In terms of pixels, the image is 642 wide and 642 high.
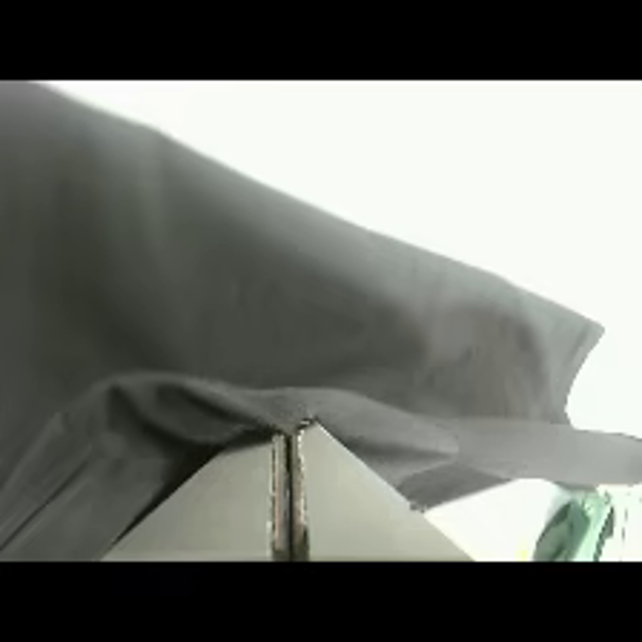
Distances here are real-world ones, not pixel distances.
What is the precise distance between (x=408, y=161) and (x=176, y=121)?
15.6 centimetres

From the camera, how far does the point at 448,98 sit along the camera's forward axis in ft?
1.24

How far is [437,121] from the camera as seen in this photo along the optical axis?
0.37 meters

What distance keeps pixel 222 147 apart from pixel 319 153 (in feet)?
0.20

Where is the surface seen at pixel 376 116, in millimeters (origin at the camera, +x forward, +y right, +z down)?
(332, 38, -104)

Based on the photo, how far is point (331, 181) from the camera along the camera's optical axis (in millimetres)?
317

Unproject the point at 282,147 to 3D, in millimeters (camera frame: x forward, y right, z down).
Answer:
(287, -7, -77)

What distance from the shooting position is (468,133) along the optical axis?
399 mm

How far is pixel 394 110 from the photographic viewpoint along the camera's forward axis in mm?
342

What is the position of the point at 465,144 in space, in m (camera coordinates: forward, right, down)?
(0.399, 0.096, -0.109)

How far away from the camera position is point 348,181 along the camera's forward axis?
326 millimetres

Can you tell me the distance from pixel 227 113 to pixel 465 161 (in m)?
0.19

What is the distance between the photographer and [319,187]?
311 millimetres

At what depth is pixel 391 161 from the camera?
13.77 inches

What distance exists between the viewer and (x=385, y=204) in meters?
0.35

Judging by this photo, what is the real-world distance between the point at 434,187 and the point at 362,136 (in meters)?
0.07

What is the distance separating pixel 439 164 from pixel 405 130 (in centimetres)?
4.0
